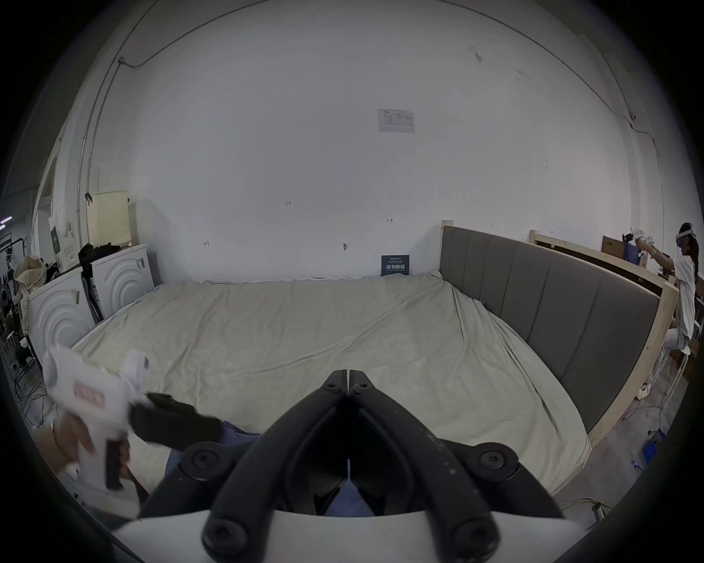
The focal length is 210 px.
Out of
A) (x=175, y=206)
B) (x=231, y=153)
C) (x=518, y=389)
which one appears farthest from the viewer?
(x=175, y=206)

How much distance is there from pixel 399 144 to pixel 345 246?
708mm

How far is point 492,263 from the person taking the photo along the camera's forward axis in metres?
0.634

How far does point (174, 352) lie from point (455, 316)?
96.5cm

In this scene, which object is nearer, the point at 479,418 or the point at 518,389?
the point at 479,418

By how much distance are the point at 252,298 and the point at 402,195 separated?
991 millimetres

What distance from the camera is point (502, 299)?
576 millimetres

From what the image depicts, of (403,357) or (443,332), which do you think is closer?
(403,357)

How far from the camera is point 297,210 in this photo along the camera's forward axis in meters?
1.161

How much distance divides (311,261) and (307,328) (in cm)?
65.5

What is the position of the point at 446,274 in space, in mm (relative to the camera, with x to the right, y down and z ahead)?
(510, -41, 1051)

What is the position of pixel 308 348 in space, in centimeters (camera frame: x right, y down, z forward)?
(-12.5, 18.9, 57.3)

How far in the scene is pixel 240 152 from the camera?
102.5 cm

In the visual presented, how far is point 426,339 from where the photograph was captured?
576 millimetres

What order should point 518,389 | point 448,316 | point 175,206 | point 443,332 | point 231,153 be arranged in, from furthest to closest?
point 175,206 > point 231,153 > point 448,316 > point 443,332 > point 518,389

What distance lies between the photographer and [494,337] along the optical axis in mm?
518

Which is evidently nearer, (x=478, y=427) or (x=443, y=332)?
(x=478, y=427)

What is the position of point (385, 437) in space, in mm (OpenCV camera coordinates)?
(11, 51, 56)

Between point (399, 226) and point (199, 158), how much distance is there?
144.5 cm

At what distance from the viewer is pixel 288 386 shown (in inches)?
17.04

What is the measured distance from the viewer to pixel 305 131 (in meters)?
1.005

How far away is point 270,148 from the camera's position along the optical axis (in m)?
1.029

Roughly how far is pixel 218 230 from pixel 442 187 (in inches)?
57.71
